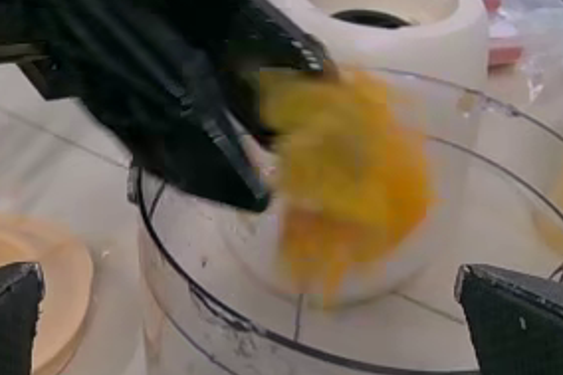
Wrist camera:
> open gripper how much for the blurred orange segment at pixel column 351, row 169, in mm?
Probably around 33 mm.
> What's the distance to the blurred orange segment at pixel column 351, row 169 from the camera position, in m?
Approximately 0.157 m.
